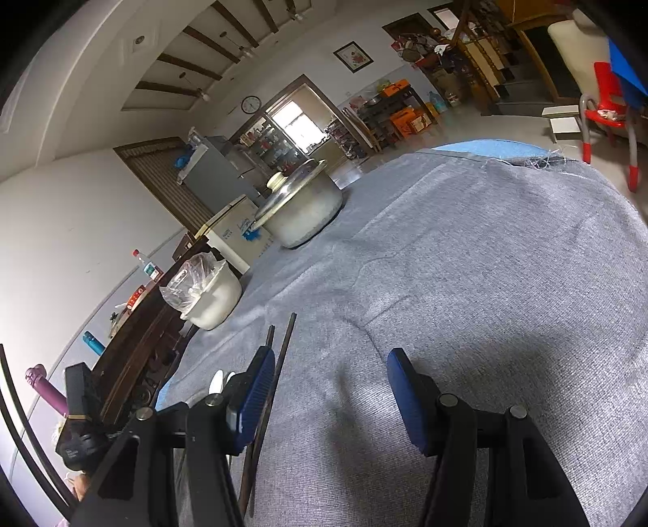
**From where the camera is, is pixel x=458, y=192 the more distant one compared to pixel x=146, y=177? Yes or no?**
no

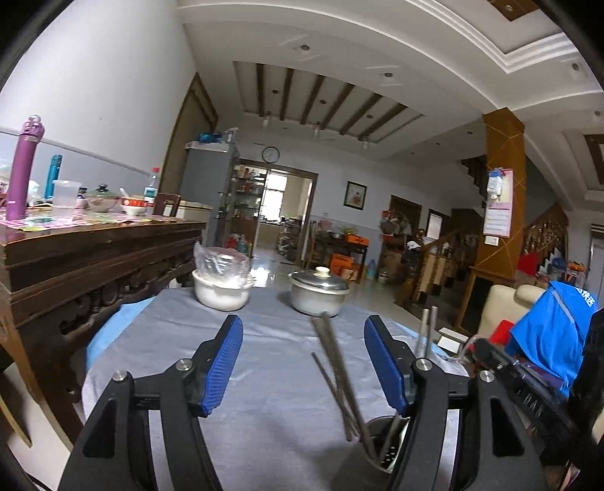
**From where the camera is, is pixel x=282, y=231 the more distant one compared to pixel x=107, y=315? Yes or no?**
yes

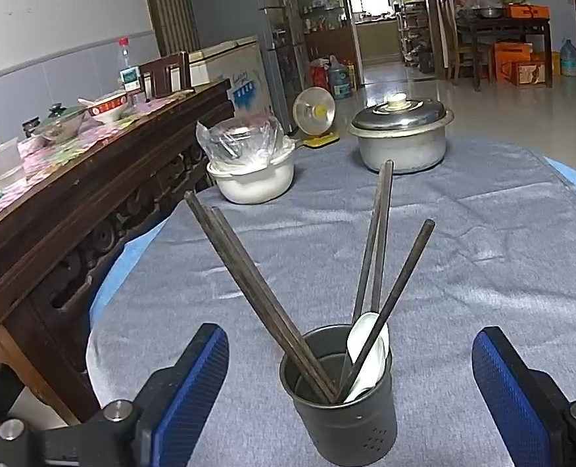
**From where the camera is, is pixel x=193, y=282 the more distant one compared to pixel x=256, y=157? Yes or no?**
no

